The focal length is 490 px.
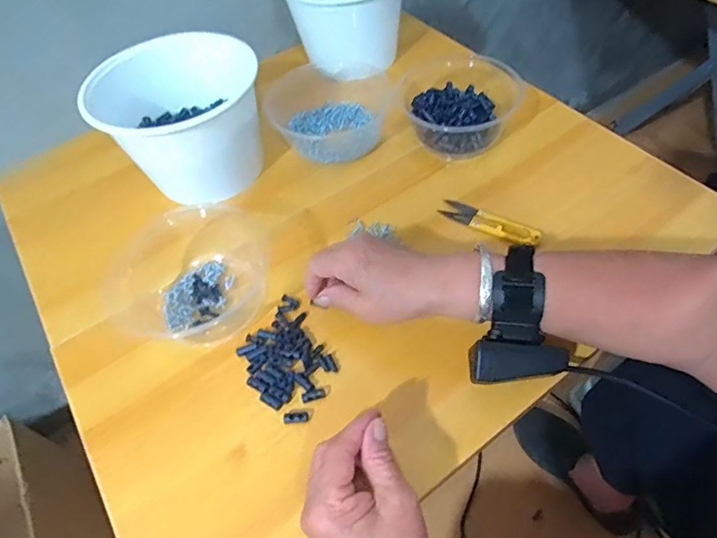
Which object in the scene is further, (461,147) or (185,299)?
(461,147)

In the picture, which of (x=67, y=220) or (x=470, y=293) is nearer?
(x=470, y=293)

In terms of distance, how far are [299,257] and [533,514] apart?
0.551 m

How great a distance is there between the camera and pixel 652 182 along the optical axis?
18.40 inches

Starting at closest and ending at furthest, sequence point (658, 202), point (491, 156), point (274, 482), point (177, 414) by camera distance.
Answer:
point (274, 482) < point (177, 414) < point (658, 202) < point (491, 156)

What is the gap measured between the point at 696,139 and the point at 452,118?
0.775 meters

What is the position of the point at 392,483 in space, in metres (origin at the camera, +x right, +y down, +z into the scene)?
(0.021, 0.128, 0.294)

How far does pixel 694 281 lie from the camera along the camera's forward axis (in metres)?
0.296

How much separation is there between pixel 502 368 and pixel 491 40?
755 millimetres

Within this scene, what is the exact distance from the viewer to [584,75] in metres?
0.984

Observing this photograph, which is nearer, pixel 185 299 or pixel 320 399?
pixel 320 399

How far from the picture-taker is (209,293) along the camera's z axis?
458 millimetres

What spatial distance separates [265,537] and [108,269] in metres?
0.287

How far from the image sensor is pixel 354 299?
38.2cm

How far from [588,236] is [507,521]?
0.495 m

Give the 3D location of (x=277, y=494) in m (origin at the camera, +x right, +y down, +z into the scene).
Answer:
(-0.056, 0.160, 0.358)

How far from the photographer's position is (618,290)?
31.4cm

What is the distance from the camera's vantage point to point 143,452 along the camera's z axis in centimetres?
38.7

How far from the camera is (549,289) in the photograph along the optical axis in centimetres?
33.5

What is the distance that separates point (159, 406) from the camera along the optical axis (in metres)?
0.415

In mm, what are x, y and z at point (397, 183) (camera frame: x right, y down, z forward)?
(43, -92, 531)

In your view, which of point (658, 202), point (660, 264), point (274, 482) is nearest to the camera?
point (660, 264)

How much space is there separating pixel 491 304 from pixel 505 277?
0.85 inches
